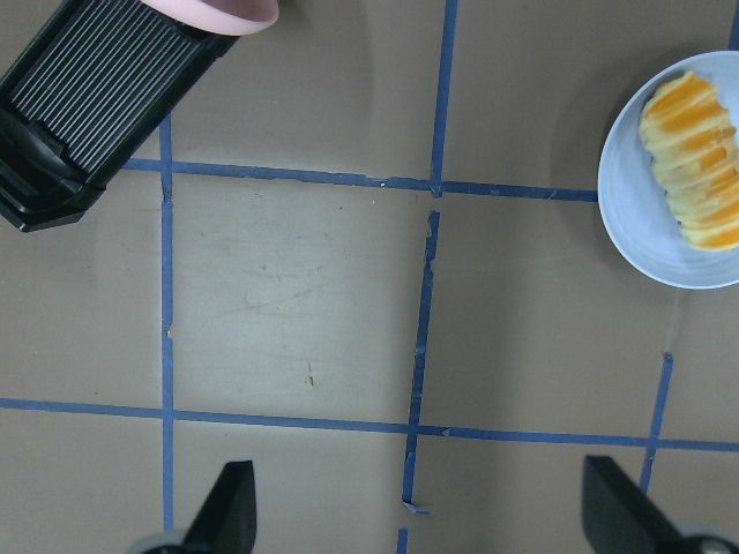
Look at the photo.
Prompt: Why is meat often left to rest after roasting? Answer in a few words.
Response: So it keeps its juices

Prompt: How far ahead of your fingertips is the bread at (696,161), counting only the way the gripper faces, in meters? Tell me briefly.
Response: Approximately 0.288 m.

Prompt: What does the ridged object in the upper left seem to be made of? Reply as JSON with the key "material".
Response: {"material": "plastic"}

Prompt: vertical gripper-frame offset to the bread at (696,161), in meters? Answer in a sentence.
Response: The bread at (696,161) is 0.121 m up.

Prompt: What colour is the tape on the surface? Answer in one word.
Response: Blue

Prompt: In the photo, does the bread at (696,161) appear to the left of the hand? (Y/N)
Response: N

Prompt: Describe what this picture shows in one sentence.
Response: A gripper's dark fingers are at the bottom edge of a view looking down on a tan surface marked with a grid of tape, with a bread-like item on a pale plate at the right, and a ridged black object and part of a pink item at the upper left.

